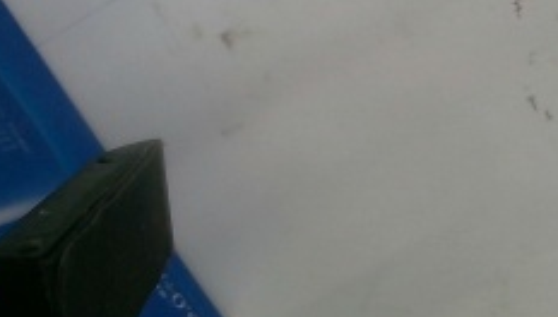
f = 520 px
1. What's the as-the-crow-flies distance from the surface at column 513, row 18 to the surface at column 58, row 152 in inches?
7.9 inches
2. how far away is the surface at column 412, row 154 from the camera in this shot
(Unit: inches)
9.5 inches
3. What is the depth value of the surface at column 506, row 198 in inches?
9.5 inches
4. Compute the norm of the vector from the surface at column 398, row 162 to the surface at column 253, row 193. (Unit: inches)
2.7 inches
5. I'm wondering how far the surface at column 544, row 147 is from the surface at column 412, row 154. (Unit: inches)
2.5 inches
6. Out of the surface at column 253, row 193 and the surface at column 58, row 152, which is closer in?
the surface at column 58, row 152
7. How far is the surface at column 544, row 147 from me, looking through this camera in inches?
9.3 inches
